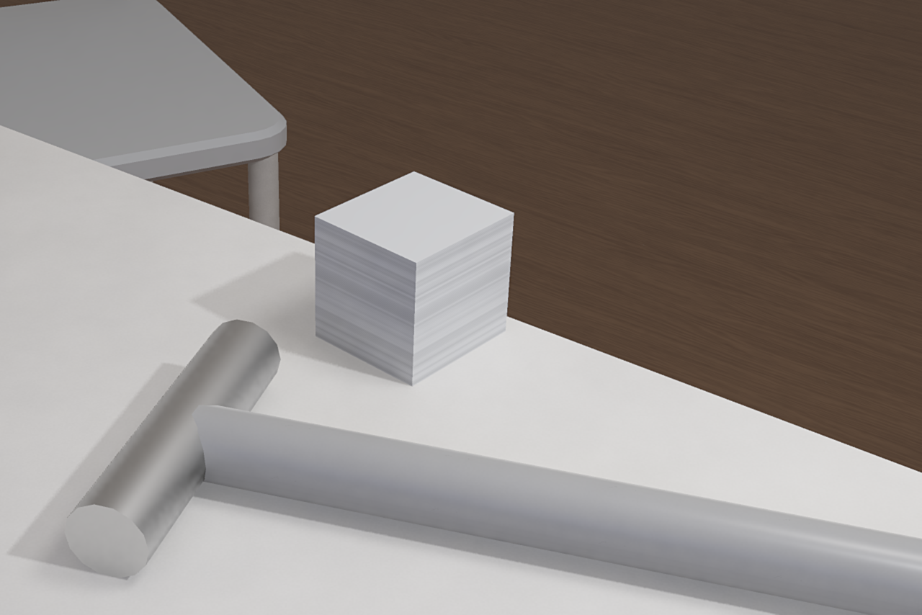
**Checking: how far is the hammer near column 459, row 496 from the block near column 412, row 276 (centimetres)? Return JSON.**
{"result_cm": 9.5}

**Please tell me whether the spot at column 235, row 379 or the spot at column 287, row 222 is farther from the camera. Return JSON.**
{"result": "spot at column 287, row 222"}

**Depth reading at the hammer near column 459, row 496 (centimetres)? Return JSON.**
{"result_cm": 45.1}

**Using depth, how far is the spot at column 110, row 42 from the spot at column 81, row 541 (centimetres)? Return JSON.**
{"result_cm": 114.6}

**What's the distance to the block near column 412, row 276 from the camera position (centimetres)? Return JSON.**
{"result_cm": 51.5}

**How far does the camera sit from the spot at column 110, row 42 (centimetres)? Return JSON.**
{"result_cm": 150.5}

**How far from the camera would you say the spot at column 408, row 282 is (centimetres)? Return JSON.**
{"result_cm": 51.8}

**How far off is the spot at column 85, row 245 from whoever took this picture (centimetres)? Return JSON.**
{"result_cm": 61.8}

